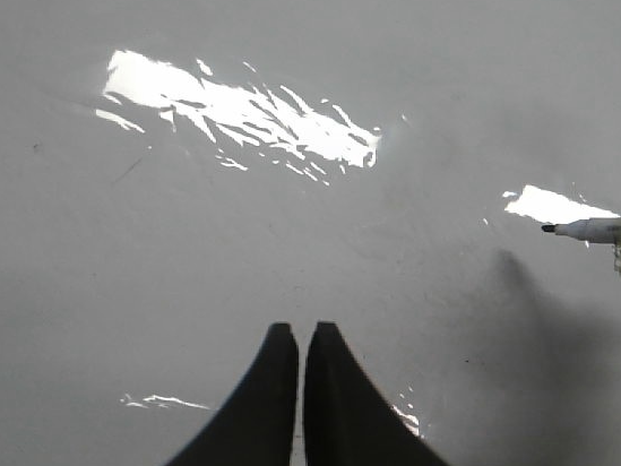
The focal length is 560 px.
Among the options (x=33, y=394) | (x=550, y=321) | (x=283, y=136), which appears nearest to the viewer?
(x=33, y=394)

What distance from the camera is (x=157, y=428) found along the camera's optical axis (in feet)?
0.774

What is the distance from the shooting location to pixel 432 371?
1.030ft

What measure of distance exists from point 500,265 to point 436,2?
0.566 feet

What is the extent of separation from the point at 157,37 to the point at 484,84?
21.7cm

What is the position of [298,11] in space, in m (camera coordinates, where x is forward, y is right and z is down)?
(0.299, -0.007, -0.121)

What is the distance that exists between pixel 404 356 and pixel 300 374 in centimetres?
10.4

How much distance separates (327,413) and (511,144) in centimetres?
33.1

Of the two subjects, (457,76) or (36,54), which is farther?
(457,76)

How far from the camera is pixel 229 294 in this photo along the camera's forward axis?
258 mm

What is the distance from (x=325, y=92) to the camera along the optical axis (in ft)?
0.987

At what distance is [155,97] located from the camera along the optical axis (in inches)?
9.94

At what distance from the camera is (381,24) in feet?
1.078

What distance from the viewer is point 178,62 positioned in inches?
10.24

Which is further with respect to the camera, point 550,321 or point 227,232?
point 550,321

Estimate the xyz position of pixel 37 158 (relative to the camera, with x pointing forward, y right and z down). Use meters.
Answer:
(0.225, -0.110, -0.030)

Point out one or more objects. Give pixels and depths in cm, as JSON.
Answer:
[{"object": "marker", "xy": [611, 231], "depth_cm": 31.3}, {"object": "whiteboard", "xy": [171, 250], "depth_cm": 24.7}]

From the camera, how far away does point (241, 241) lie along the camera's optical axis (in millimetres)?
265
